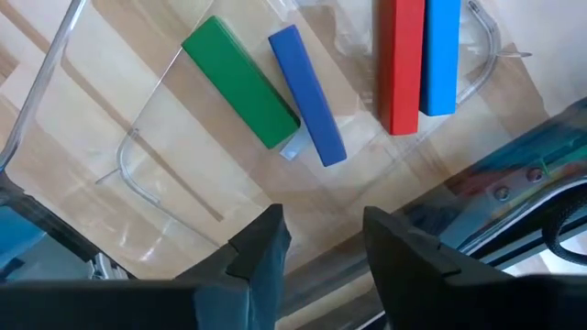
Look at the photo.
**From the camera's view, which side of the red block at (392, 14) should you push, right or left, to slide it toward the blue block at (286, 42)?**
right

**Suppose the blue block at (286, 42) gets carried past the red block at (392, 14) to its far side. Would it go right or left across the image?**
right

